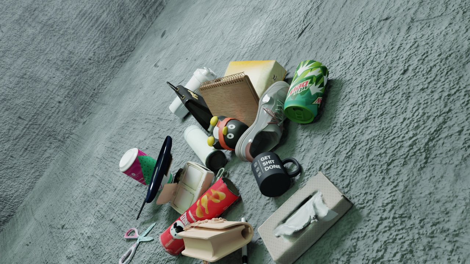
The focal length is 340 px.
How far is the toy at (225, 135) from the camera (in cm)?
94.5
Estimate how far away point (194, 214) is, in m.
0.824
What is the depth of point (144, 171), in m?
1.068
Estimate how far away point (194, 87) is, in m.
1.269
